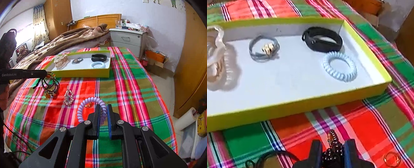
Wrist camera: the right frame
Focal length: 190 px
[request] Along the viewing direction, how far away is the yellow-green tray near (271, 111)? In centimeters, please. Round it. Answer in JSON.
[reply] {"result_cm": 19}
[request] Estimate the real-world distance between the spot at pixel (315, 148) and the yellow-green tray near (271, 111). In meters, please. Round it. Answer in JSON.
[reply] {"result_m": 0.10}
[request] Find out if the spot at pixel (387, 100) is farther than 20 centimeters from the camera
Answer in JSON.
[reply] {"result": true}
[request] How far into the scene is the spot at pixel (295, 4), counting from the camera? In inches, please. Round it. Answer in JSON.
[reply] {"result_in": 15}
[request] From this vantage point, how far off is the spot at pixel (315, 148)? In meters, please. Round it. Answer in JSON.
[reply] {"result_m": 0.10}
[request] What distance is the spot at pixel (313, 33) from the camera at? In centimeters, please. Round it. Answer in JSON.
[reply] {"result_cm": 31}
